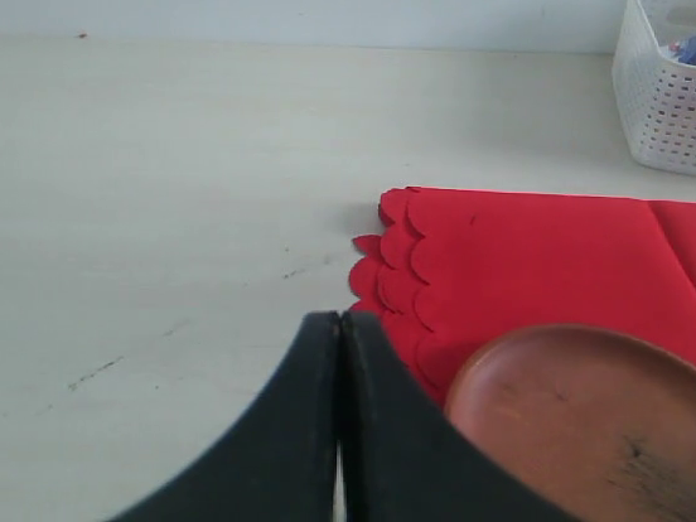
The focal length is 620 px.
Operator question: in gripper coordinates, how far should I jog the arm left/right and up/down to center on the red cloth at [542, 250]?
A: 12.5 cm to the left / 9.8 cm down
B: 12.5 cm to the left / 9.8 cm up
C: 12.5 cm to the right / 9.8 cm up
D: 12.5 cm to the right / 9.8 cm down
D: 12.5 cm to the right / 9.8 cm down
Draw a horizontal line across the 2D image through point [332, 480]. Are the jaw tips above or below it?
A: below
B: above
B: above
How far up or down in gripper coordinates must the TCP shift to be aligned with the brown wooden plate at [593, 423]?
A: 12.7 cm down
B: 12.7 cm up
A: 12.7 cm down
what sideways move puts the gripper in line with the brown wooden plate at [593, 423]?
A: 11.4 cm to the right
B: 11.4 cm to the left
A: 11.4 cm to the right
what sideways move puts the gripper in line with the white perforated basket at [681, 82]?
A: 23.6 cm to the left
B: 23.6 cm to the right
B: 23.6 cm to the right
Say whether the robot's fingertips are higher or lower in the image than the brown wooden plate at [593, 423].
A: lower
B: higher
B: higher
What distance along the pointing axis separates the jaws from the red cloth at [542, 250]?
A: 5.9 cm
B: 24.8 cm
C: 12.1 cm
B: 24.8 cm
